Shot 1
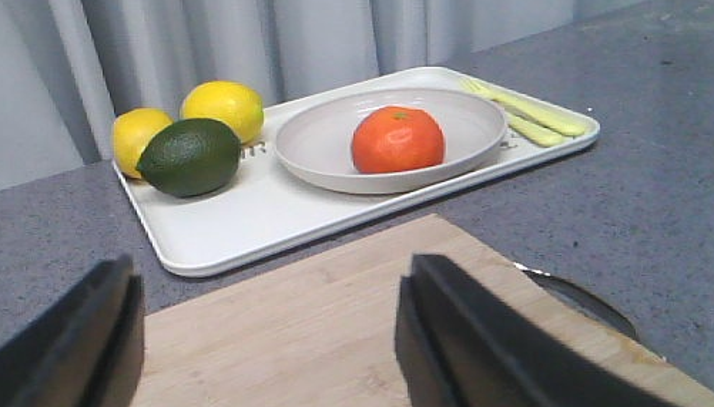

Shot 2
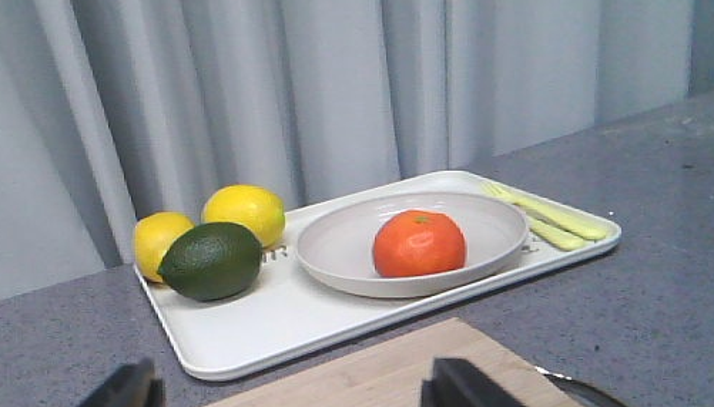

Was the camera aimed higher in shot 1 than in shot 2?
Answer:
No.
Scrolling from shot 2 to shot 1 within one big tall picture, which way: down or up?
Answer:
Down.
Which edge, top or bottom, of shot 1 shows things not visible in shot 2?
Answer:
Bottom.
